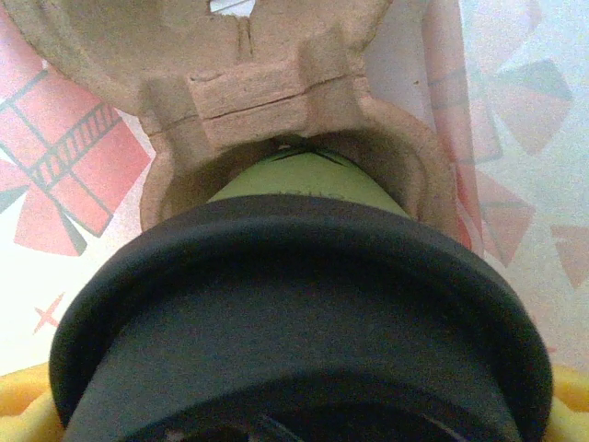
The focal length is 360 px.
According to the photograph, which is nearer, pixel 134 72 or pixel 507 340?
pixel 507 340

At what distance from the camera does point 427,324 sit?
2.39 inches

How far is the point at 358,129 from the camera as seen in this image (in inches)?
4.61

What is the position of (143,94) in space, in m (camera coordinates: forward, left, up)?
(0.121, 0.051, 0.044)

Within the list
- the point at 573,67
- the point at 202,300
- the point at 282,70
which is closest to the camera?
the point at 202,300

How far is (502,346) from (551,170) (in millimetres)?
116

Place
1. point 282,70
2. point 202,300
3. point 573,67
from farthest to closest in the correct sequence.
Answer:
point 573,67, point 282,70, point 202,300

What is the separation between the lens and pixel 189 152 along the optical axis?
12.5cm

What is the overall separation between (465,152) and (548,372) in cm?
10.3

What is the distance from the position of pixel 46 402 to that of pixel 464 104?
6.20 inches

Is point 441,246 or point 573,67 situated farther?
point 573,67

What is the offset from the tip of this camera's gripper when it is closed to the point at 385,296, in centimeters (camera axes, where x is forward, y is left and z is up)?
(-3.1, -1.5, 2.3)

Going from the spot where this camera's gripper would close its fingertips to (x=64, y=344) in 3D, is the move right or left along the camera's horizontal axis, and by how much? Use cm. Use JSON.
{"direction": "left", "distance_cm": 4.5}

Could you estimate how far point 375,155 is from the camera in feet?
0.430

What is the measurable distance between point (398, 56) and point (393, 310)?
11.0 centimetres

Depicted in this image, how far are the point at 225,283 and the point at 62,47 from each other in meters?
0.105

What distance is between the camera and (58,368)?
6.8 cm

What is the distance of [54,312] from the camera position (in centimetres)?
10.4

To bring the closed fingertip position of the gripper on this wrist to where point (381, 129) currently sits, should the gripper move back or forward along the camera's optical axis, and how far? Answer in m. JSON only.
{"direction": "forward", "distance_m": 0.022}

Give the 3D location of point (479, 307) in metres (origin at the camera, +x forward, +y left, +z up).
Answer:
(0.066, -0.034, -0.015)

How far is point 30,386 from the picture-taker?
6.9 cm

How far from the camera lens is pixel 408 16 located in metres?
0.129

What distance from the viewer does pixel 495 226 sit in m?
0.165

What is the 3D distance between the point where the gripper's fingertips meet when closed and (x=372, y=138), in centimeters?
7.6

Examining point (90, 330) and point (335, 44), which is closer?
point (90, 330)

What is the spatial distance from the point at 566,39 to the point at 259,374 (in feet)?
0.512

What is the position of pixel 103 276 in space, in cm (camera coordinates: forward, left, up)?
(6.4, 3.4, -0.9)
